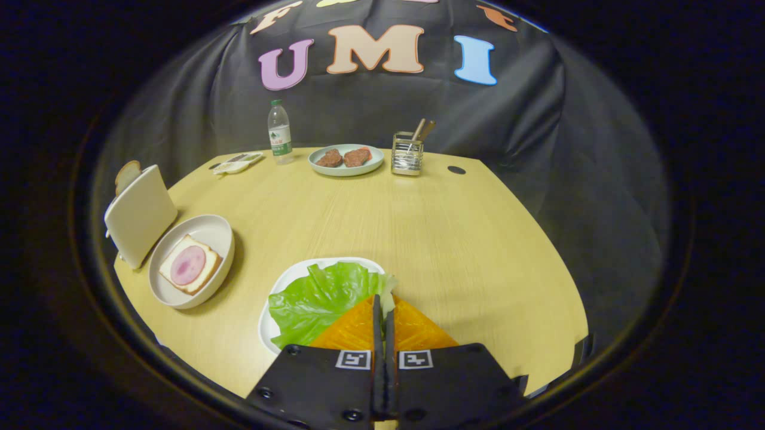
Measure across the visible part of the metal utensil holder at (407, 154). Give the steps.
True size ≈ 7.8 cm
Edges: (391, 152), (423, 154)
Size in the image = √((423 − 391)² + (154 − 152)²) = 32 px
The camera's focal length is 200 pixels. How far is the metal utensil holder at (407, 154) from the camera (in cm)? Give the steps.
Depth = focal length × true size / size in the image = 200 × 7.8 / 32 = 48.8 cm
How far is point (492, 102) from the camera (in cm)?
53.4
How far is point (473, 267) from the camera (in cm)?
25.9
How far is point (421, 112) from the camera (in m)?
0.64
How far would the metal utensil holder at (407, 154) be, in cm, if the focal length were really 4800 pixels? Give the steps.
Depth = focal length × true size / size in the image = 4800 × 7.8 / 32 = 1170.0 cm
